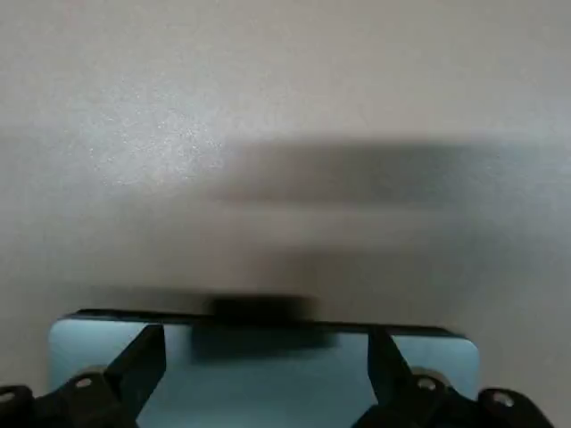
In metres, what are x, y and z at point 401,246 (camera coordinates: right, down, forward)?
(0.057, 0.014, 0.172)

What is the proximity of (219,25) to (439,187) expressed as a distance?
0.419 ft

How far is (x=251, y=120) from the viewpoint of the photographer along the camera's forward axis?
0.531 ft

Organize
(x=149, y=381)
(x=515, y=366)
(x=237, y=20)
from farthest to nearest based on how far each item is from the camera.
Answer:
(x=515, y=366) > (x=237, y=20) > (x=149, y=381)

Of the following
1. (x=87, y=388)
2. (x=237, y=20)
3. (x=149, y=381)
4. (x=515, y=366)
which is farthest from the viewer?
(x=515, y=366)

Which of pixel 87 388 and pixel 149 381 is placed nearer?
pixel 87 388

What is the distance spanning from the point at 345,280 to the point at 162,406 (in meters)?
0.11

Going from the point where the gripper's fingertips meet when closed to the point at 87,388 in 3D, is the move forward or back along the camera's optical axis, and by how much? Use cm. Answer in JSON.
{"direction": "back", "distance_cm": 6.2}

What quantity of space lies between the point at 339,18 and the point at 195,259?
5.19 inches

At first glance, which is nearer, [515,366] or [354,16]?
[354,16]

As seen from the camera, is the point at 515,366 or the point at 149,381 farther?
the point at 515,366

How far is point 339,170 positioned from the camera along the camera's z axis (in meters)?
0.17

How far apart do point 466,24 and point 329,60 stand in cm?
6.4

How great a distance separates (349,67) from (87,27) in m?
0.12

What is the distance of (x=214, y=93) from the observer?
16.0 centimetres

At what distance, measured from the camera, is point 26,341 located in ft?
0.58

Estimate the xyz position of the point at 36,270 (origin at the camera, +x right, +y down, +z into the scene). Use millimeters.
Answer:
(-124, 26, 170)

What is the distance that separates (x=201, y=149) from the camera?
163mm

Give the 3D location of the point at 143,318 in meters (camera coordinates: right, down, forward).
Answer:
(-0.070, 0.049, 0.169)

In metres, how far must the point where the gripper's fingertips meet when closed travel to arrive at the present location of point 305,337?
0.02

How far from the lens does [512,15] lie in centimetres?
15.6

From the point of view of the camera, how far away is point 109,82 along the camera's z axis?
6.27 inches

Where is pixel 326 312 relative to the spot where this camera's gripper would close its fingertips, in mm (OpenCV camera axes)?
(29, -3, 20)

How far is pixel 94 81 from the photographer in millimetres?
159

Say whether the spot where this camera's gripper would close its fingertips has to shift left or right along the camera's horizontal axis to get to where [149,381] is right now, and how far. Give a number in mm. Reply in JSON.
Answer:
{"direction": "left", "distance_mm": 42}

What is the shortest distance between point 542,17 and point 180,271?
207mm

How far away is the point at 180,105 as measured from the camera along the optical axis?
0.16m
